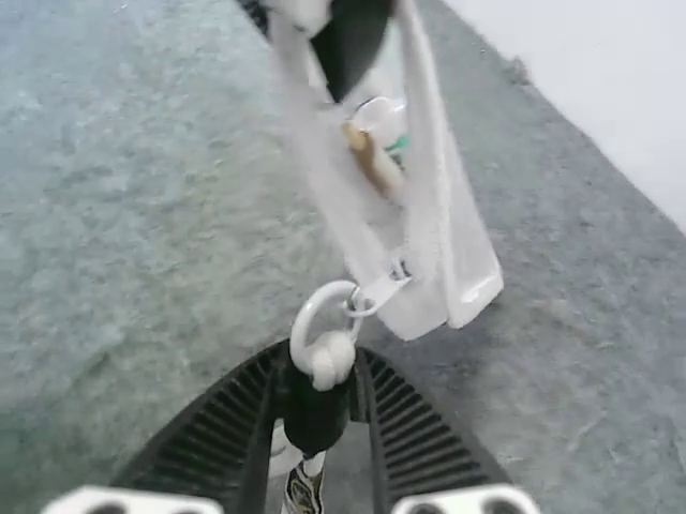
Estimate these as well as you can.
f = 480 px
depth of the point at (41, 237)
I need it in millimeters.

240 mm

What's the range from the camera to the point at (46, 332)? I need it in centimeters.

21.7 cm

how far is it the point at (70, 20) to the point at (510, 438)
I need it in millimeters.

378 mm

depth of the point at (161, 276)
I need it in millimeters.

245 mm

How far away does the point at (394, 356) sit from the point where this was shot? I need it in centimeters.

25.3 cm

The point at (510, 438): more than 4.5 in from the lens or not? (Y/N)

Y

